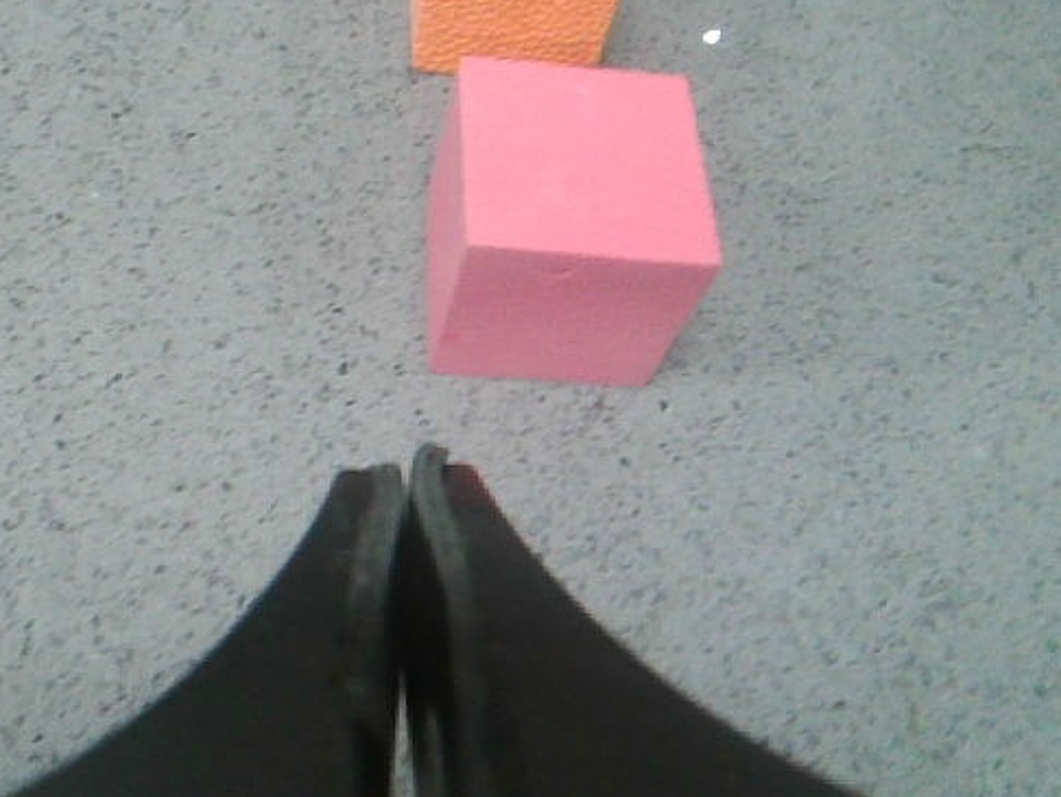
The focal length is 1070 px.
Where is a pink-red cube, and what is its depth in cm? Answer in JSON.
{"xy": [573, 256], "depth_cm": 24.3}
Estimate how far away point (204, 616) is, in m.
0.25
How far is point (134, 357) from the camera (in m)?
0.28
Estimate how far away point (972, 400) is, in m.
0.31
